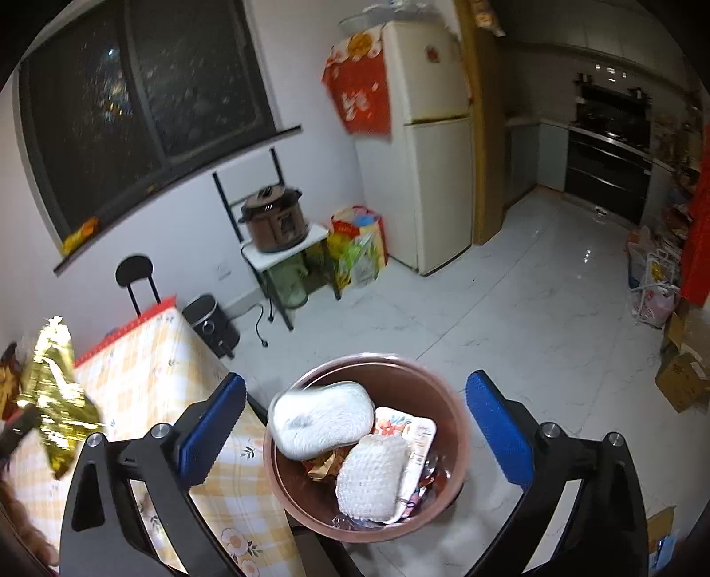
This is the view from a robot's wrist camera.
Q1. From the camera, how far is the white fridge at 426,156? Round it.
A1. 112 centimeters

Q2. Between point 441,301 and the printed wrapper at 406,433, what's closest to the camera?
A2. the printed wrapper at 406,433

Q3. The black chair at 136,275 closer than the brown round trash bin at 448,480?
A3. no

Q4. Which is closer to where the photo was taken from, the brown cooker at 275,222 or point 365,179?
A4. the brown cooker at 275,222

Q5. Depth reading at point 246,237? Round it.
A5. 145 centimeters

